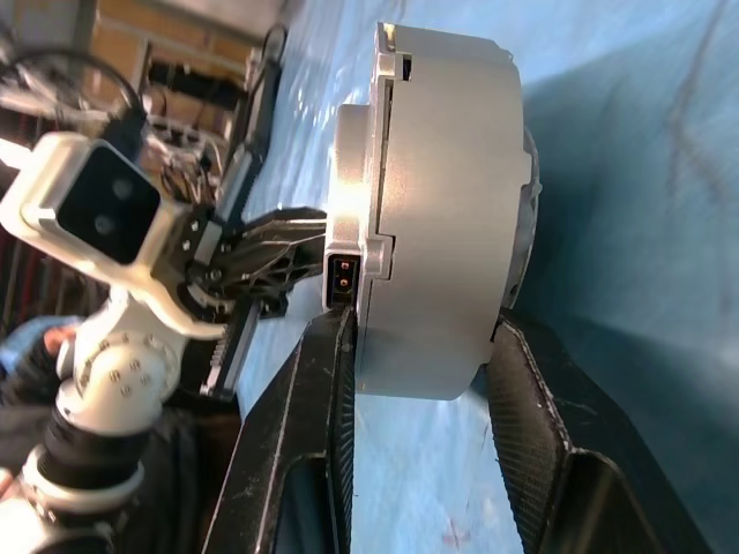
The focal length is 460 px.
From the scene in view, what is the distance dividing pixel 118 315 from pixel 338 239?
0.703ft

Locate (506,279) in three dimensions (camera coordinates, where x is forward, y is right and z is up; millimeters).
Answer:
(84, 26, 0)

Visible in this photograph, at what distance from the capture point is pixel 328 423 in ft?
0.207

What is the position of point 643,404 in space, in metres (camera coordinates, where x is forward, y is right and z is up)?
(0.087, 0.053, -0.023)

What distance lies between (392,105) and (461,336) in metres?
0.046

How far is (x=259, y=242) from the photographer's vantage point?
7.02 inches

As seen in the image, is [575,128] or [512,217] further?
[575,128]

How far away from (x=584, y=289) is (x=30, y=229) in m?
0.195

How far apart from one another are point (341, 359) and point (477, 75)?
0.062m

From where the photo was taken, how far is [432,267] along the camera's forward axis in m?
0.083

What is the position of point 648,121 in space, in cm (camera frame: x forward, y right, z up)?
(9.8, 6.2, 3.5)

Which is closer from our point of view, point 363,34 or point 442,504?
point 442,504

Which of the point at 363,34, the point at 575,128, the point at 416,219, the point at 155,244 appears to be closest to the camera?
the point at 416,219

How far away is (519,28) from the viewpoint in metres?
0.151

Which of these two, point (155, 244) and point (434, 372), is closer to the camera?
point (434, 372)

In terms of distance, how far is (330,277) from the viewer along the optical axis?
0.320 feet

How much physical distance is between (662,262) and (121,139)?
213mm

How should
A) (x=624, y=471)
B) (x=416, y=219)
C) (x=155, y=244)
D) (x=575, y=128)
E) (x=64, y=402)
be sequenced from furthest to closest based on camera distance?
(x=64, y=402), (x=155, y=244), (x=575, y=128), (x=416, y=219), (x=624, y=471)

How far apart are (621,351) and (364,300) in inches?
2.14

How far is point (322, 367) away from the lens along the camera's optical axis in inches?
2.81

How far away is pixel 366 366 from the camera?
9.5 centimetres

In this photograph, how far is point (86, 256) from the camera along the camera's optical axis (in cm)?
18.9

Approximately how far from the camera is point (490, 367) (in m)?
0.092
